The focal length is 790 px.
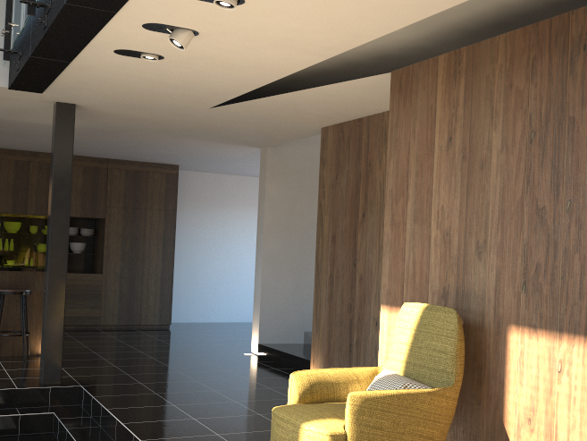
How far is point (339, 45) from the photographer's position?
16.5 ft

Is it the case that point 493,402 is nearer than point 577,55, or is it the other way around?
point 577,55

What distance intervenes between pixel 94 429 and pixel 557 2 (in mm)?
4879

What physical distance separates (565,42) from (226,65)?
2.58 m

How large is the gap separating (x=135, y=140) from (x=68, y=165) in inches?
106

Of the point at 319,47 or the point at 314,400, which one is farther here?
the point at 319,47

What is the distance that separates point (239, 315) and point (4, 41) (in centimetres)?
888

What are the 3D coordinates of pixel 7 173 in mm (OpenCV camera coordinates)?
(-4259, -690, 12222)

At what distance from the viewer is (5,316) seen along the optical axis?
31.0 ft

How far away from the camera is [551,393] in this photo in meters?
4.00

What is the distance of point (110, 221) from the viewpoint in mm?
12842

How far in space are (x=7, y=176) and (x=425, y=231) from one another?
345 inches

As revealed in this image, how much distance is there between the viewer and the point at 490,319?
4.49 metres

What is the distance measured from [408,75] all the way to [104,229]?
331 inches

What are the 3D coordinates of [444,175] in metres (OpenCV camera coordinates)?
(0.96, -0.28, 4.99)

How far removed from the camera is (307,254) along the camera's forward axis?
10.5 meters

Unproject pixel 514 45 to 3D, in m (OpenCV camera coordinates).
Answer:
(1.25, -1.00, 4.44)

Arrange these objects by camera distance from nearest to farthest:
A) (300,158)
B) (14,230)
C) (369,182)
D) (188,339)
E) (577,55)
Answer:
(577,55), (369,182), (300,158), (188,339), (14,230)

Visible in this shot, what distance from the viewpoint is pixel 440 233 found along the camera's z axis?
16.4 ft

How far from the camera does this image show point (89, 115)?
8545 mm

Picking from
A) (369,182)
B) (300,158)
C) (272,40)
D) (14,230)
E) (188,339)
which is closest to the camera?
(272,40)

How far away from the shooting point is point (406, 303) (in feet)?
16.0

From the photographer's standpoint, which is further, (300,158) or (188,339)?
(188,339)
